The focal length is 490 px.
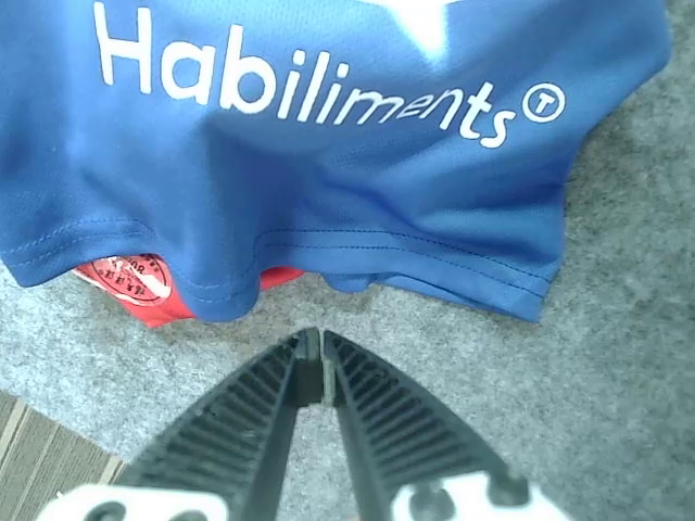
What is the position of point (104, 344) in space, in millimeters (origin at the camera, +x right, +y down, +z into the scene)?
(-115, 39, 234)

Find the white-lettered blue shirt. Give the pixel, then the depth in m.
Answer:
(327, 185), 0.174 m

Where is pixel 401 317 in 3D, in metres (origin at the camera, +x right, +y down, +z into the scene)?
(0.024, 0.024, 0.213)

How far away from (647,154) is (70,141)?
211 mm

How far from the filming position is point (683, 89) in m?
0.185

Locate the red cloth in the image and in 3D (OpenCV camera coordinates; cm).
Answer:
(125, 284), at (-8.9, 0.9, 19.9)

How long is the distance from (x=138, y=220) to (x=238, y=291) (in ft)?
0.173

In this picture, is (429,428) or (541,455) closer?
(429,428)

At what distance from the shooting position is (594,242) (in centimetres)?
19.8

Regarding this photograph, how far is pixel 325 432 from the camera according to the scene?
0.741 ft

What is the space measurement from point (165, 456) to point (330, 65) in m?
0.097

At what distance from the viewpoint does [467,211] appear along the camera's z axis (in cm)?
18.4

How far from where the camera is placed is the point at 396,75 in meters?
0.134

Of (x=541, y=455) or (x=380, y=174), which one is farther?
(x=541, y=455)

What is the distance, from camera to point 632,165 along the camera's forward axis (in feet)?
0.628

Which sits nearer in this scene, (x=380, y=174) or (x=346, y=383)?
(x=346, y=383)

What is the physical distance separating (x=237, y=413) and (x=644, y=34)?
0.508 ft

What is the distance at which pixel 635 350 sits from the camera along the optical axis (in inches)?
7.95

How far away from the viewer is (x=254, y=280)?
6.56 inches
